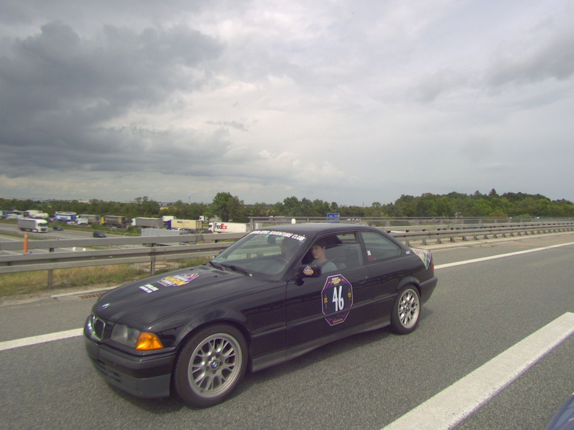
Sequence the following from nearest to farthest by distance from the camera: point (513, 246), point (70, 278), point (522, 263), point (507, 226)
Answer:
point (70, 278)
point (522, 263)
point (513, 246)
point (507, 226)

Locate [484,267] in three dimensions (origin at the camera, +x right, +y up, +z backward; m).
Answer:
(5.35, -1.35, -9.89)

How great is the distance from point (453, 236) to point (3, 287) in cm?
1729

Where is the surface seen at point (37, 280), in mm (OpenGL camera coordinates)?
(-5079, -1292, -7537)

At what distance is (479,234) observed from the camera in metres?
21.7

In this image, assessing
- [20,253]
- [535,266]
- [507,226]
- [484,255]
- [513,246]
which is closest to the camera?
[20,253]

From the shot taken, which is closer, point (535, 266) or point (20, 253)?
point (20, 253)

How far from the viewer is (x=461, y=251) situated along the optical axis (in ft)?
45.0

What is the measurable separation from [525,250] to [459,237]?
15.5ft

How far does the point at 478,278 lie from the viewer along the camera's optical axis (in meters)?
8.28

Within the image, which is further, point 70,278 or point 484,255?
point 484,255

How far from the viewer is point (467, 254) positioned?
12979 mm

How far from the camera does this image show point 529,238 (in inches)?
835

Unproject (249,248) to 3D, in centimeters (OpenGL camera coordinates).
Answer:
(-48, -42, -473)

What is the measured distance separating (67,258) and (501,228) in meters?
21.6

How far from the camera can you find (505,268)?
31.1 ft

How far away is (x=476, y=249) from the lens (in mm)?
14528

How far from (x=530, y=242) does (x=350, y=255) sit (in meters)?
16.8

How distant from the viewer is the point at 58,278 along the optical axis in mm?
7879

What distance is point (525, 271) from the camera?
9216 mm

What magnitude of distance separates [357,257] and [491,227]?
17.8m

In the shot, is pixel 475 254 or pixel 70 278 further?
pixel 475 254

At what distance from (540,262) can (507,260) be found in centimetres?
83
